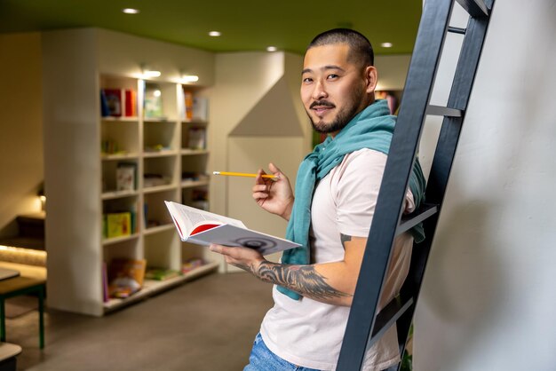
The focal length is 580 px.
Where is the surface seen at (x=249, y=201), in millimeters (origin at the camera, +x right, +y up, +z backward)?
(-324, -184, -6547)

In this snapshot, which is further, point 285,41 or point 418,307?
point 285,41

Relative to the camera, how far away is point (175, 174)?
6.00m

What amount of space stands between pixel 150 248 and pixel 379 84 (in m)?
3.08

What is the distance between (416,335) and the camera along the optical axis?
1.76 meters

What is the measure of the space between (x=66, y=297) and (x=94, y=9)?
8.39ft

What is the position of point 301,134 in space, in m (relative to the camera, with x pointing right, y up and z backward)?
(0.26, 0.57, -6.53)

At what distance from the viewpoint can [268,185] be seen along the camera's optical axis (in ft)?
5.38

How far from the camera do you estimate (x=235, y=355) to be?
4.22 metres

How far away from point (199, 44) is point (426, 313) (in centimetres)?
462

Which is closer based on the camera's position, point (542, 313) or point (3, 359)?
point (542, 313)

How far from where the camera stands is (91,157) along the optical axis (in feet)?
16.0

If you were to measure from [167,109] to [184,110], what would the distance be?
172mm

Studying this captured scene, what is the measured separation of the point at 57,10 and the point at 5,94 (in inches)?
102

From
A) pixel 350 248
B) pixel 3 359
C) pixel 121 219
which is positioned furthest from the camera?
pixel 121 219

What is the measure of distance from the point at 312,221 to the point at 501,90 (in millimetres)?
647

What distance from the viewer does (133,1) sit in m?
3.74

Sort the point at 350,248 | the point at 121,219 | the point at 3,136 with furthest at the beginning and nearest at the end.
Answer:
the point at 3,136 > the point at 121,219 > the point at 350,248

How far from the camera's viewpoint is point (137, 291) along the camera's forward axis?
541cm

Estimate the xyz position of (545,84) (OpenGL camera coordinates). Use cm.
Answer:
(68, 26, -148)

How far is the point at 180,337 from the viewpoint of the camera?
180 inches

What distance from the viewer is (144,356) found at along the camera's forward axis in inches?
164

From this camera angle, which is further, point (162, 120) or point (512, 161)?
point (162, 120)
